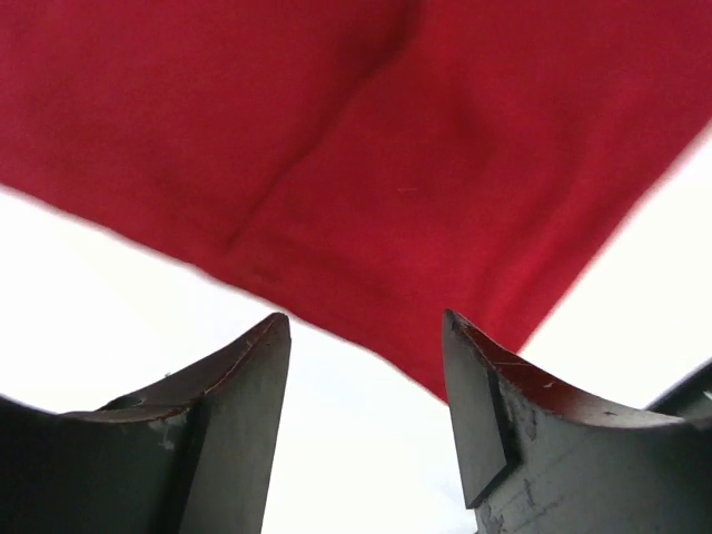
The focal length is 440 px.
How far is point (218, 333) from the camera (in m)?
0.226
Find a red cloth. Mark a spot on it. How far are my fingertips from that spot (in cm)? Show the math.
Where the fingertips would meet: pixel (364, 323), depth ≈ 14.9 cm
Red cloth: pixel (374, 164), depth ≈ 18.0 cm
Forward = object depth - fingertip depth = 18.0 - 14.9 = 3.1 cm
Right of the fingertips ≈ 0.4 cm
Down from the fingertips ≈ -6.2 cm
Distance = sqrt(forward^2 + right^2 + down^2) = sqrt(3.1^2 + 0.4^2 + (-6.2)^2) = 6.9 cm
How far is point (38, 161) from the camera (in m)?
0.193
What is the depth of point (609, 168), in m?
0.172
